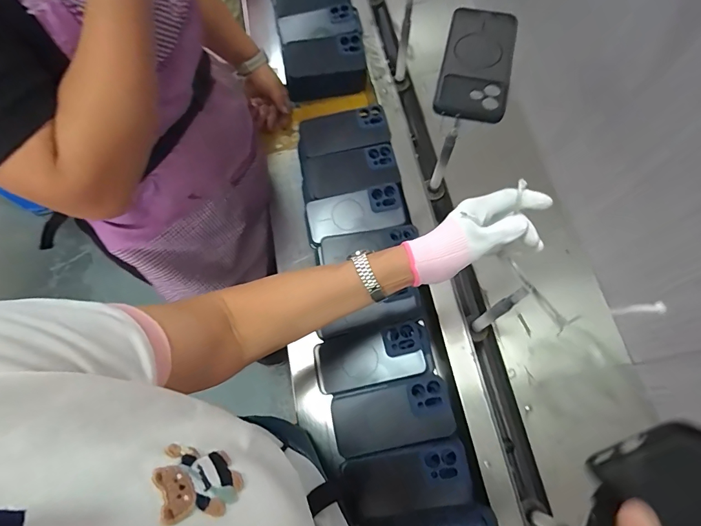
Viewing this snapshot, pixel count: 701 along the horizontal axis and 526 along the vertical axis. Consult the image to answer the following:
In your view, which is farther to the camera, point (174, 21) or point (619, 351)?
point (619, 351)

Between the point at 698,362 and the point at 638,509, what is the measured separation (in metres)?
0.394

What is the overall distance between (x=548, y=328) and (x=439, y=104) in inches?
16.93

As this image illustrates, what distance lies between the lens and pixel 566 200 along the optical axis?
65.7cm

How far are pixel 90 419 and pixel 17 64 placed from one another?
321 millimetres

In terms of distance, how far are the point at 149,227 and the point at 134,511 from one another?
474 millimetres

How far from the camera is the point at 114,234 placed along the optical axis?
0.571 m

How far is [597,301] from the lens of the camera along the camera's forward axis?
627 millimetres

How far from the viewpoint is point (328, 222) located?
65.4cm

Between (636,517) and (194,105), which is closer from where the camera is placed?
(636,517)

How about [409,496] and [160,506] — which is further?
[409,496]

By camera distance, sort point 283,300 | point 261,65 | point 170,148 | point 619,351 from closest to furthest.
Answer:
point 283,300
point 170,148
point 619,351
point 261,65

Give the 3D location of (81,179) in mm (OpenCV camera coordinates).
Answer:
(-249, -77, 364)

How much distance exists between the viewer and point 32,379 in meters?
0.184

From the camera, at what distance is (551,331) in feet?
2.117

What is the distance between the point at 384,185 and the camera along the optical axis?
664 mm

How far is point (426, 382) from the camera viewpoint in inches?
21.25

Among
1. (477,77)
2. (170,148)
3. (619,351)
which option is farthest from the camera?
(619,351)

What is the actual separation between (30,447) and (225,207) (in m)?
0.506

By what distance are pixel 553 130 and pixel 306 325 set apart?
0.528 m

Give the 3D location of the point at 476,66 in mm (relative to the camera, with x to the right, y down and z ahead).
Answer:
(142, -221, 442)

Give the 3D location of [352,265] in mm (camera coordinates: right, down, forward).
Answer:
(2, 3, 405)

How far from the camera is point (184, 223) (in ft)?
2.044
